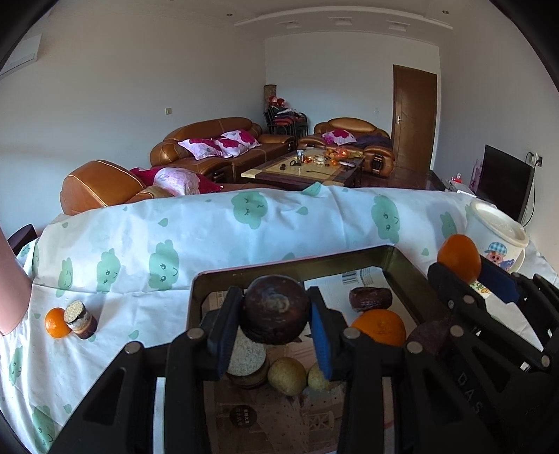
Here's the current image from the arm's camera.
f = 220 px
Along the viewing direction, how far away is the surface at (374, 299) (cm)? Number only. 16.0
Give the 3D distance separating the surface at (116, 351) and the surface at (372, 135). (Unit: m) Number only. 3.803
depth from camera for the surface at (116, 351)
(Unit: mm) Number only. 134
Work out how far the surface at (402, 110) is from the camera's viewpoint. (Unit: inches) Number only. 124.3
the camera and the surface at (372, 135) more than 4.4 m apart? Nope
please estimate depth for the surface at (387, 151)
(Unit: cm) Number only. 281.1
